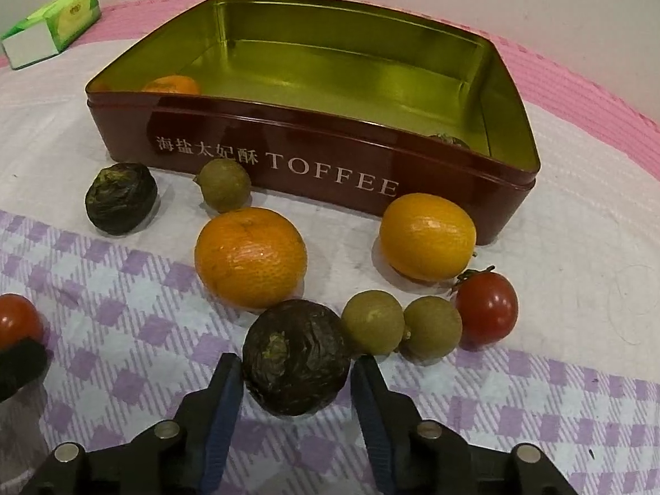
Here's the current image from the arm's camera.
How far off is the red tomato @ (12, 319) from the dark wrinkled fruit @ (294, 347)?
Roughly 12.0 centimetres
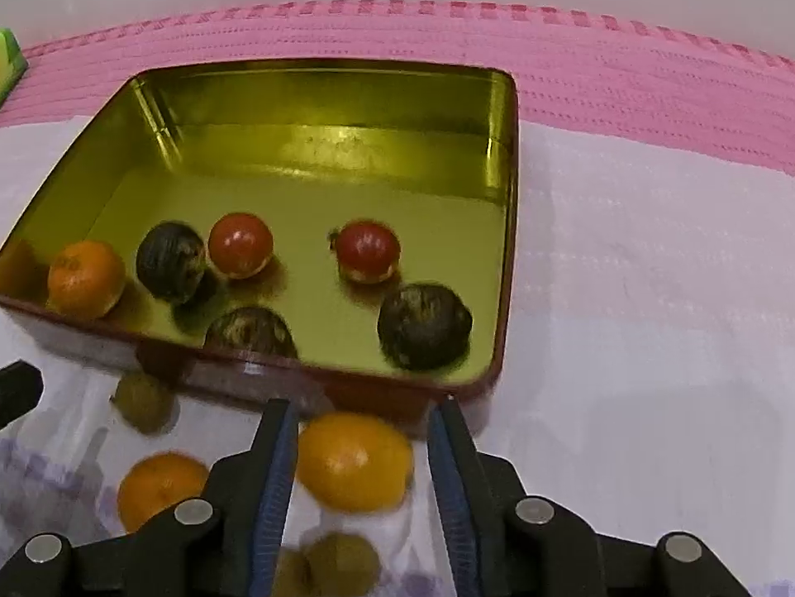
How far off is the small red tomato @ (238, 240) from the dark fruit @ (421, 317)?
Roughly 9.0 centimetres
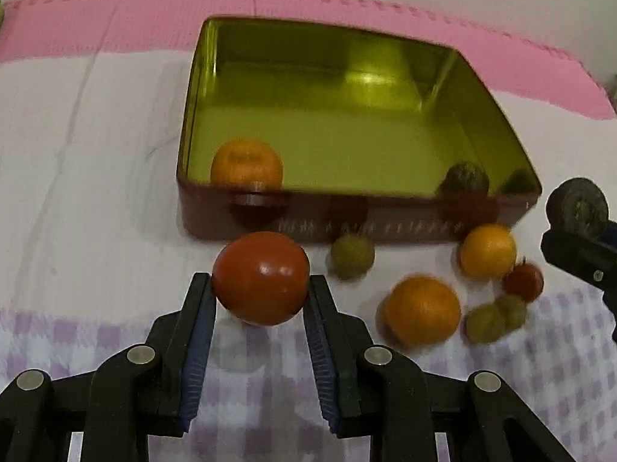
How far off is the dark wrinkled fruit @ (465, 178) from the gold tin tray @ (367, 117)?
Roughly 9.5 centimetres
